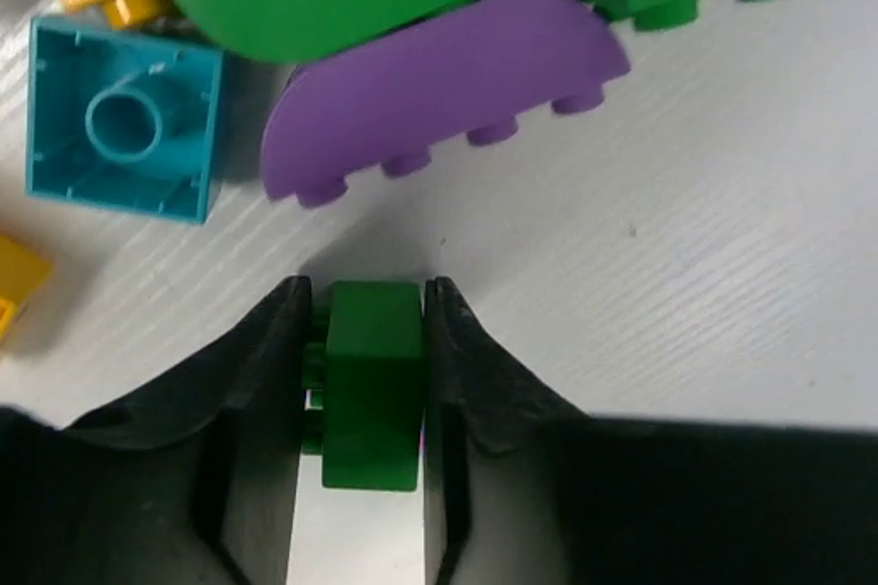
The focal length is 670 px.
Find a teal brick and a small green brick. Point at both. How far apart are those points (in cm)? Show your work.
Teal brick: pixel (123, 118), depth ≈ 11.6 cm
Small green brick: pixel (371, 395), depth ≈ 12.0 cm
Offset in the image plane ≈ 6.6 cm
Depth offset = 12.0 - 11.6 = 0.4 cm
Distance = √(offset in the image plane² + depth offset²) = √(6.6² + 0.4²) = 6.6 cm
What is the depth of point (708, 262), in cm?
15.3
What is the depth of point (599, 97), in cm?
10.9
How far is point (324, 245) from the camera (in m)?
0.145
